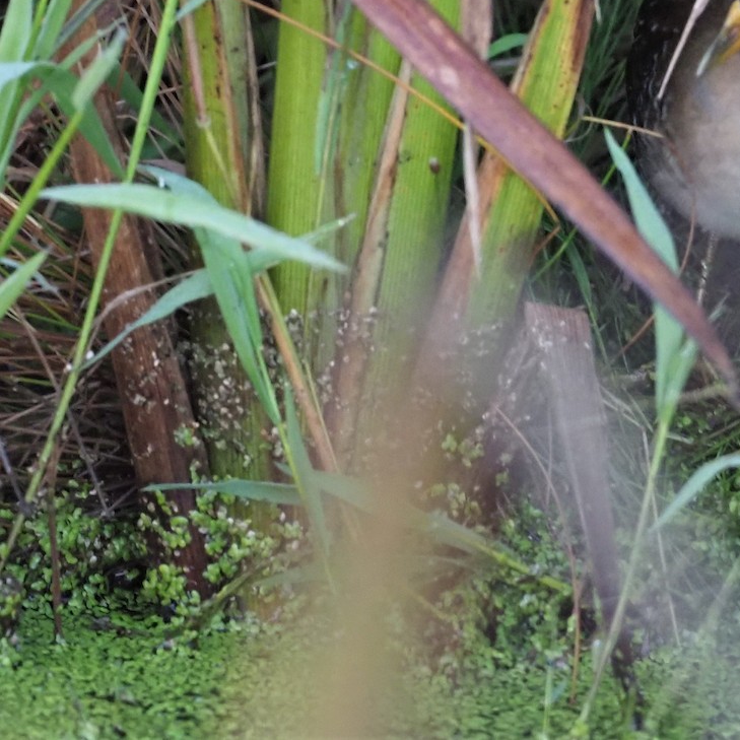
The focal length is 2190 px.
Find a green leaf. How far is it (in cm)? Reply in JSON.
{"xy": [191, 216], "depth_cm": 49.8}
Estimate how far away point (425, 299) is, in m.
0.615
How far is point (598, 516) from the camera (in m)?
0.587
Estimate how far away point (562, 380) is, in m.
0.598
